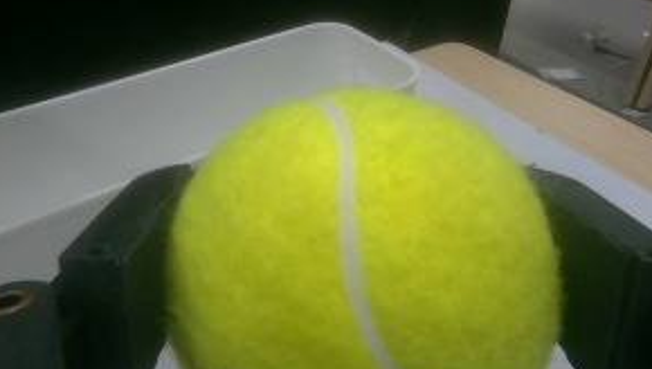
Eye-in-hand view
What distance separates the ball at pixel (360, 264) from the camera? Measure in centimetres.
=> 5.9 centimetres
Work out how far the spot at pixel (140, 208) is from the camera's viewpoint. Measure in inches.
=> 3.0 inches
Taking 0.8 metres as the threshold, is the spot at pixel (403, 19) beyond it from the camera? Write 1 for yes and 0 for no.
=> 1
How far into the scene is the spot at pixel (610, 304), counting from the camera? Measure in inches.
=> 2.9 inches
